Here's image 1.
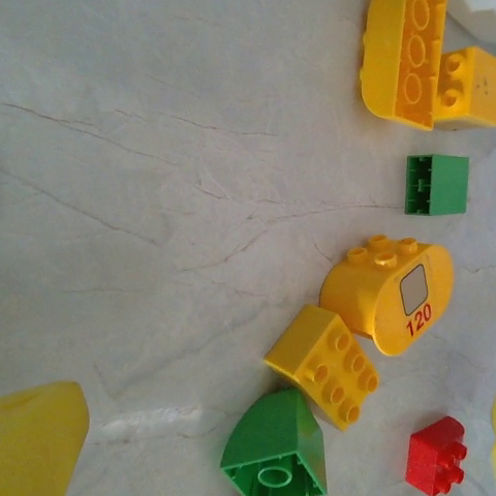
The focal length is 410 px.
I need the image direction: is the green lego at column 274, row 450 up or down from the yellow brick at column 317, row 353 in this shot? Down.
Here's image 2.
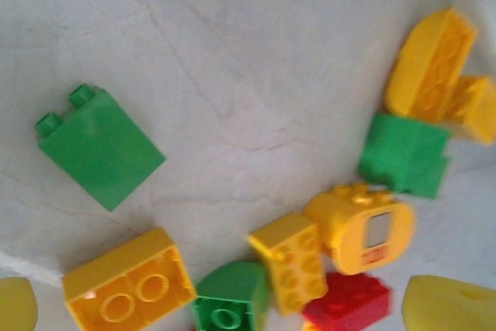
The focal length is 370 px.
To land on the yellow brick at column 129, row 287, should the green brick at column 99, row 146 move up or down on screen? Down.
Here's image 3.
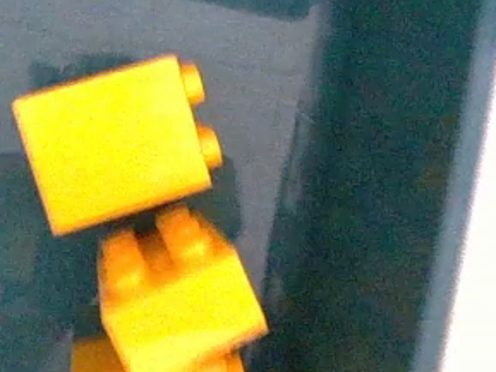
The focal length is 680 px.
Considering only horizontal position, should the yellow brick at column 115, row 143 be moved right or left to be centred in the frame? Right.
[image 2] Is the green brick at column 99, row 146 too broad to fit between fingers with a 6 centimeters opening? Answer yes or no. No.
